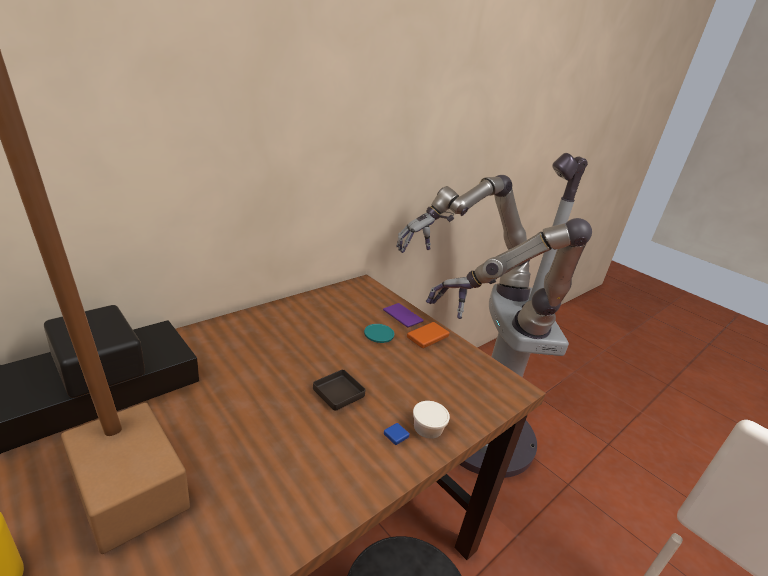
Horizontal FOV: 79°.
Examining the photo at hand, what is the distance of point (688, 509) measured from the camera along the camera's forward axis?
5.155 feet

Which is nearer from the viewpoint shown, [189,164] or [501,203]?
[189,164]

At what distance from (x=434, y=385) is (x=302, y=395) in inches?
16.78

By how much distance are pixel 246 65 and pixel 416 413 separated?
3.711 ft

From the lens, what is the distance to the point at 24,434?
1.12 metres

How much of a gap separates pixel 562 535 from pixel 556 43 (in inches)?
91.84

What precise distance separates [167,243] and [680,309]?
4.33 metres

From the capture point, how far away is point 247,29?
52.41 inches

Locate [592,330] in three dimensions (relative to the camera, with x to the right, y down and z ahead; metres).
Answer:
(1.643, 0.335, 3.659)

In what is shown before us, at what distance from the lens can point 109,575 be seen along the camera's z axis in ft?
2.95

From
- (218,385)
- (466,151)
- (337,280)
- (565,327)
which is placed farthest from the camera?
(565,327)

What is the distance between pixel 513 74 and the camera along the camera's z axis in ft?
7.23

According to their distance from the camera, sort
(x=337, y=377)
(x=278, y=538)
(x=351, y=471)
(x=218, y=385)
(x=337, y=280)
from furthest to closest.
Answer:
1. (x=337, y=280)
2. (x=337, y=377)
3. (x=218, y=385)
4. (x=351, y=471)
5. (x=278, y=538)

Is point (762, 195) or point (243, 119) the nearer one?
point (243, 119)

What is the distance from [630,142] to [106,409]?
12.099 feet

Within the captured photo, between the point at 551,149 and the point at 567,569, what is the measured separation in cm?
215.4

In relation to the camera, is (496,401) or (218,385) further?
(496,401)

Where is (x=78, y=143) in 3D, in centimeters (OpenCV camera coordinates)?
(-77.9, -36.9, 118.4)

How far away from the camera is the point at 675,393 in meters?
3.08

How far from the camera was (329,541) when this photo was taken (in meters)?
1.01

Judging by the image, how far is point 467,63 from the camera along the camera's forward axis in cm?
197.0

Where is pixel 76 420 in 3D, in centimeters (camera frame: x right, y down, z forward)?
(-78.8, 33.9, 118.9)

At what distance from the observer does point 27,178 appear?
2.374ft
